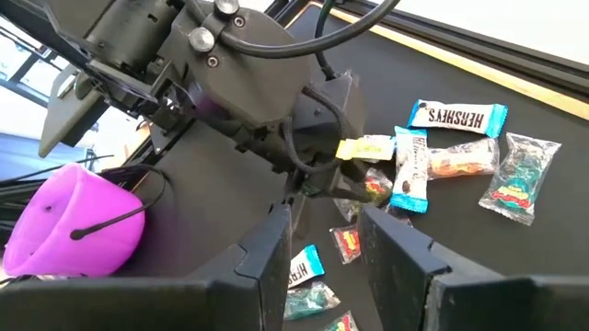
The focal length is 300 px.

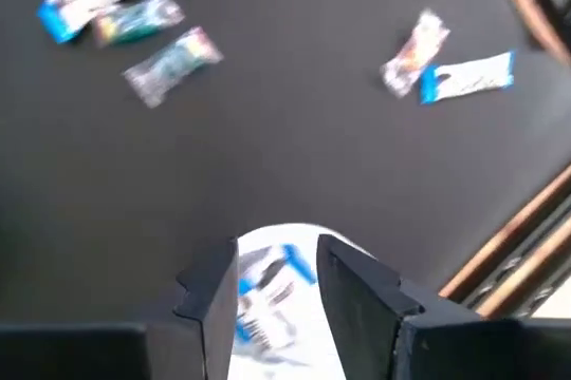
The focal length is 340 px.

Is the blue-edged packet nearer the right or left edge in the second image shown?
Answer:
Right.
